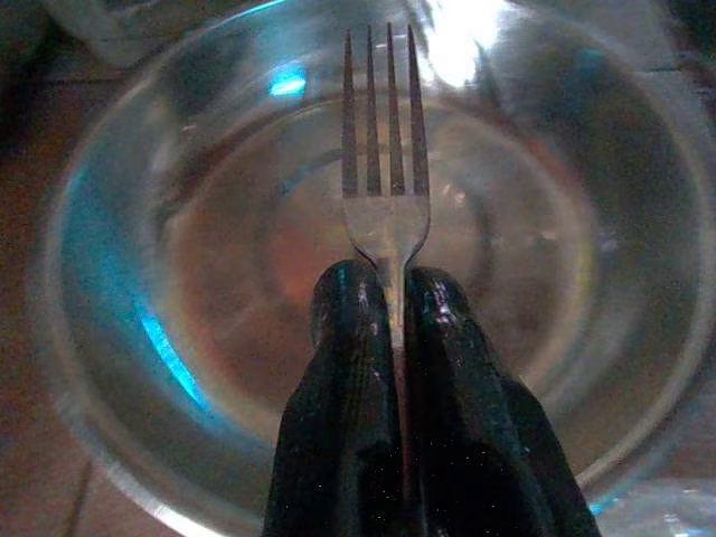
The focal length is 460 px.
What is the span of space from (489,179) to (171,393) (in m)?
0.119

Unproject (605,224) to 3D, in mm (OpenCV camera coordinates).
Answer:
(76, -15, 141)

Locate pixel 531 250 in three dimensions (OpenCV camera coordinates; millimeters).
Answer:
(53, -7, 141)

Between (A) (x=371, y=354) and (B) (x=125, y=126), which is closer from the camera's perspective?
(A) (x=371, y=354)

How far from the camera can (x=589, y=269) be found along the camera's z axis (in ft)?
0.447

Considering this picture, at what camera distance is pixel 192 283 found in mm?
143

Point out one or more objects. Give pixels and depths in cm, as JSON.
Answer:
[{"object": "steel fork", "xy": [387, 222], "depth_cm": 11.0}]

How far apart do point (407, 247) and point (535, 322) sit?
0.166 ft

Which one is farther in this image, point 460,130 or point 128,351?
point 460,130

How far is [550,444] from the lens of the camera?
0.207 feet

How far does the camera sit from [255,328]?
13.6cm

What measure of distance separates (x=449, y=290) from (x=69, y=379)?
97mm

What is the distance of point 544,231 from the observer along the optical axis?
14.3 cm

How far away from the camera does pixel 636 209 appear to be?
0.141 metres

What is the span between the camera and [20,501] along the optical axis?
12.0 cm

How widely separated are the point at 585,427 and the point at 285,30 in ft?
0.482

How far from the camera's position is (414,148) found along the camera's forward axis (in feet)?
0.392

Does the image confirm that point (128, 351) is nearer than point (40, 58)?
Yes
